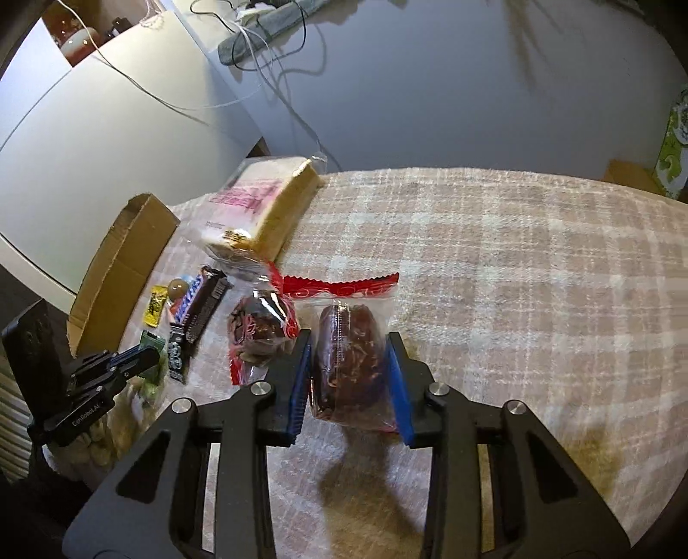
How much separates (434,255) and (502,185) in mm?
79

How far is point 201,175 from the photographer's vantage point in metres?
0.540

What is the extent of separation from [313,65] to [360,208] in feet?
1.630

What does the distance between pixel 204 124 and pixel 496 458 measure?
0.733 m

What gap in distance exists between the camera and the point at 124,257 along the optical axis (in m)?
0.251

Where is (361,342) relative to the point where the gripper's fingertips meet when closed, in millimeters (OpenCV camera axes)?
(5, -9, -30)

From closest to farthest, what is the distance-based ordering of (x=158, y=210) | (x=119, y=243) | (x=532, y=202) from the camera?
(x=532, y=202), (x=158, y=210), (x=119, y=243)

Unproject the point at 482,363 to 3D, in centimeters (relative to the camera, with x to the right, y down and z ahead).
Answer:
(6.9, 4.6, 11.5)

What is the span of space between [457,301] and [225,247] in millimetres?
162

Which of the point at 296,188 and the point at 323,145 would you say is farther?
the point at 323,145

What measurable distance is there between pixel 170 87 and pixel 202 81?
0.102 meters

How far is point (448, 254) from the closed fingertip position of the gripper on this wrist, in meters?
0.080

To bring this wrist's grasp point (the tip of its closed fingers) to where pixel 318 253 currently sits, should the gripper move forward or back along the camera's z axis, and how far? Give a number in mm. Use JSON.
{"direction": "forward", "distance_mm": 62}

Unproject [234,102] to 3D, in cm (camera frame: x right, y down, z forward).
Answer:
(-30.6, -46.5, 56.9)

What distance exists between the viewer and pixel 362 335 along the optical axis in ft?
0.331

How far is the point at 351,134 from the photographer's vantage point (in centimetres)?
61.3

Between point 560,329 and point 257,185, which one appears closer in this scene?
point 560,329

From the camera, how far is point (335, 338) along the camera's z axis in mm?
100

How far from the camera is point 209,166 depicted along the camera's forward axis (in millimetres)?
556

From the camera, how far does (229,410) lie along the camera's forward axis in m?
0.065

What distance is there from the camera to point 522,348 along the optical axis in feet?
0.359

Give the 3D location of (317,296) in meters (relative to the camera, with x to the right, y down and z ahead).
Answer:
(-0.013, 0.011, 0.118)

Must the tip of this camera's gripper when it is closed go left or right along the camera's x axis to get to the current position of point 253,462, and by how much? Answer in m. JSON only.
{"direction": "left", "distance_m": 0.023}

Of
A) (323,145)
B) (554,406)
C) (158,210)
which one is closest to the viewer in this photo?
(554,406)

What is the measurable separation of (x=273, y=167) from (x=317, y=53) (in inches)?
17.02

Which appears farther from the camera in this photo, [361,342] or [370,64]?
[370,64]

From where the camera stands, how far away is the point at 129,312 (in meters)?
0.266
